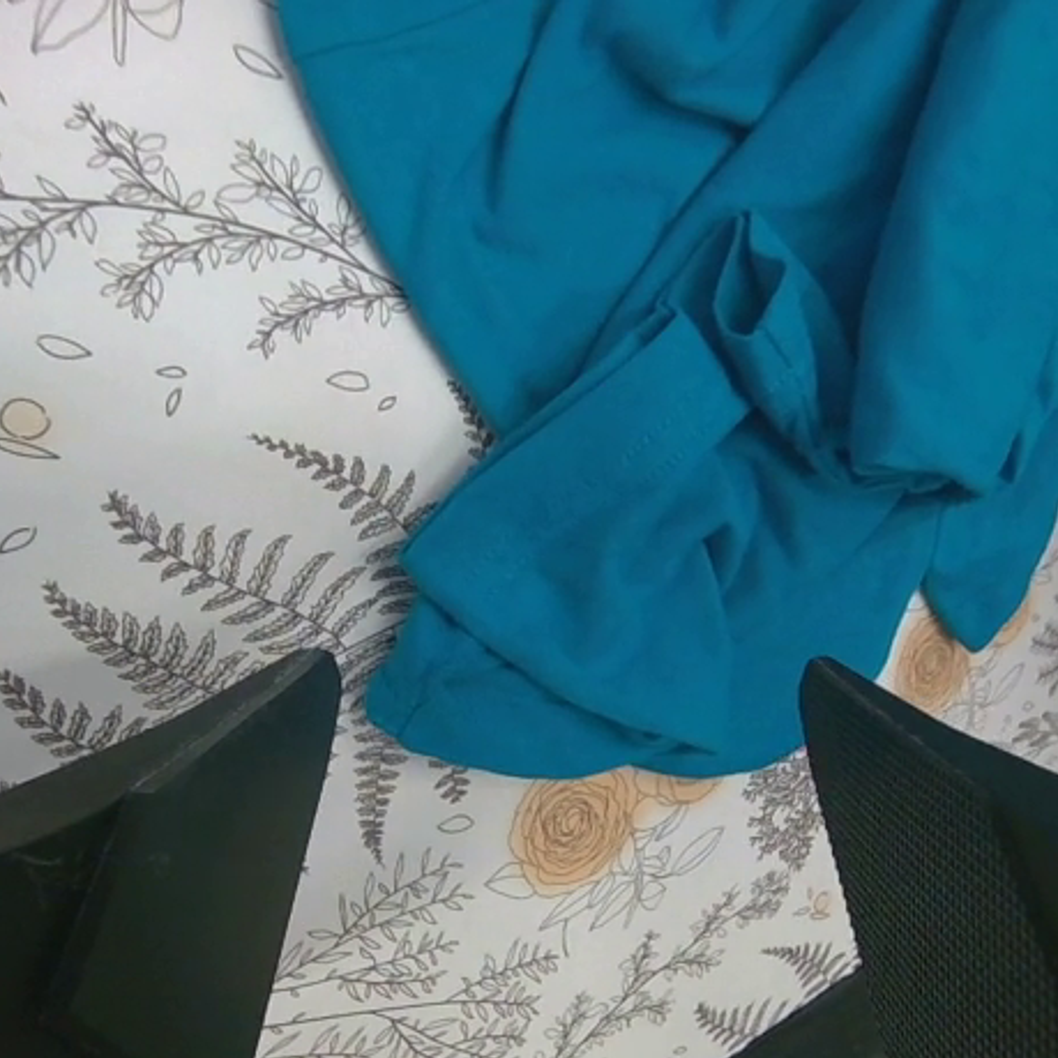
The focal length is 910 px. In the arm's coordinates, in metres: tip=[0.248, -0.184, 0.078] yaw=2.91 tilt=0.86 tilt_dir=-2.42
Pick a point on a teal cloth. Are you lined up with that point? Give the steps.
Teal cloth: at (796, 286)
Where the gripper would land if lowered vertically: (434, 606)
Gap right in the picture ≈ 0.083 m
Gap up in the picture ≈ 0.067 m
Picture right, in the arm's axes = (cos(yaw), sin(yaw)) = (cos(2.91), sin(2.91)) = (-0.973, 0.230)
Picture up, in the arm's axes = (-sin(yaw), cos(yaw)) = (-0.230, -0.973)
Move = gap right × picture right + gap up × picture up = 0.083 × (-0.973, 0.230) + 0.067 × (-0.230, -0.973) = (-0.096, -0.046) m
Goal = tip + move = (0.248, -0.184) + (-0.096, -0.046) = (0.152, -0.230) m
Distance to move = √((-0.096)² + (-0.046)²) = 0.106 m
Lined up (within 0.02 m)? 0.106 ≥ 0.02, so no
